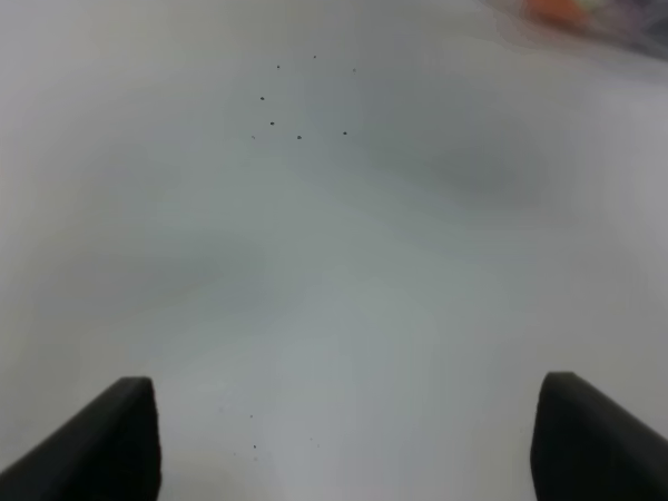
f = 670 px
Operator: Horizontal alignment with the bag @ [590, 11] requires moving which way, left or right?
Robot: Right.
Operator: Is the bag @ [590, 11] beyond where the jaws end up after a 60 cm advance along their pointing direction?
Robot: No.
